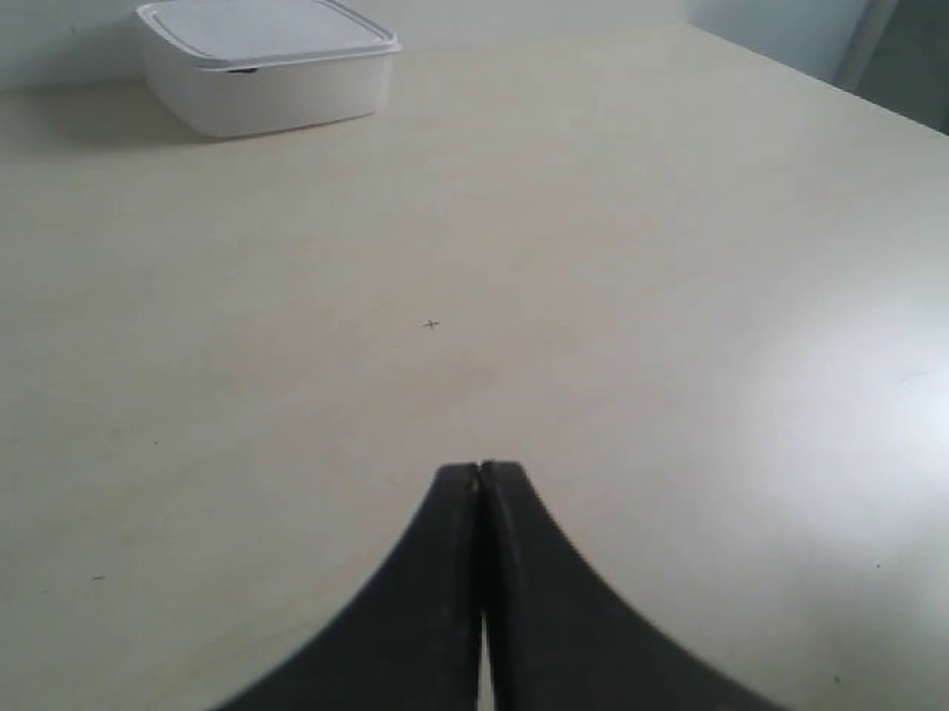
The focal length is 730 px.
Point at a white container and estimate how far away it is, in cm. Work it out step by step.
Pixel: (267, 62)
Endpoints: (146, 68), (390, 68)
Size in the image = 390 − 146 = 244 px
True size ≈ 19.0 cm
Distance = focal length × true size / size in the image = 730 × 19.0 / 244 = 56.8 cm
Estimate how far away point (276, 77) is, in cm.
54.7
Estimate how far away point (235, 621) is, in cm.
26.9
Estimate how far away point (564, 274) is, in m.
0.485
